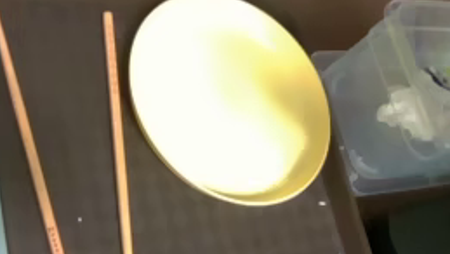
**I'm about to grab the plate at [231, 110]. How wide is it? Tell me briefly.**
The plate at [231, 110] measures 186 millimeters across.

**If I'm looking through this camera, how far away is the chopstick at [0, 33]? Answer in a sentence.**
The chopstick at [0, 33] has a depth from the camera of 403 millimeters.

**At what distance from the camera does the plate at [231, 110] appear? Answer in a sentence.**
The plate at [231, 110] lies at roughly 465 millimeters from the camera.

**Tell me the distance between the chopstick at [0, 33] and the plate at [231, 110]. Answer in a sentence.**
The vector from the chopstick at [0, 33] to the plate at [231, 110] has a length of 192 millimeters.

